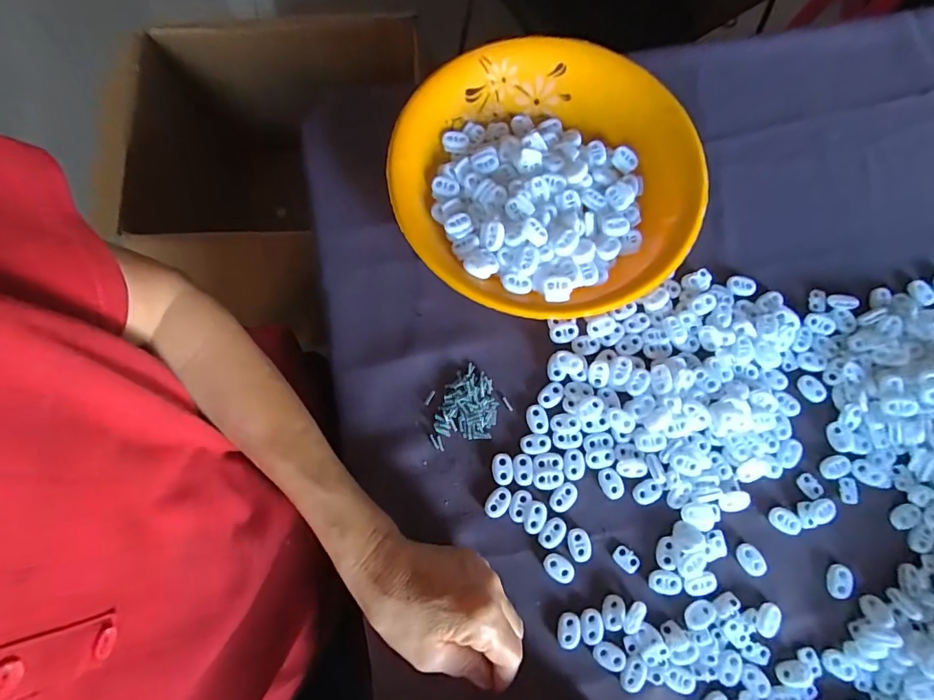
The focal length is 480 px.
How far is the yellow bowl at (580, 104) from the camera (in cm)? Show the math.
Edges: (386, 177), (709, 177)
Physical size ≈ 26.1 cm
Size in the image = 709 - 386 = 323 px
Distance from the camera = focal length * physical size / size in the image = 480 * 26.1 / 323 = 38.8 cm
